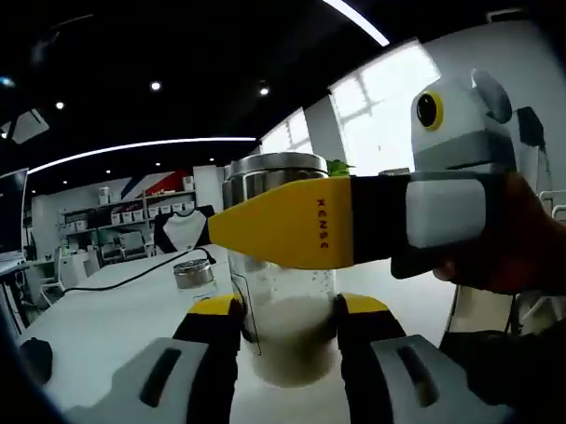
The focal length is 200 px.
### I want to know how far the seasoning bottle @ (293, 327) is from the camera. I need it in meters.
about 0.08 meters

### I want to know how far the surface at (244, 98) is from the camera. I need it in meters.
about 3.01 meters

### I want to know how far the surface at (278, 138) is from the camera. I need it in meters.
about 3.95 meters

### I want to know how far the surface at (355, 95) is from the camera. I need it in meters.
about 2.29 meters

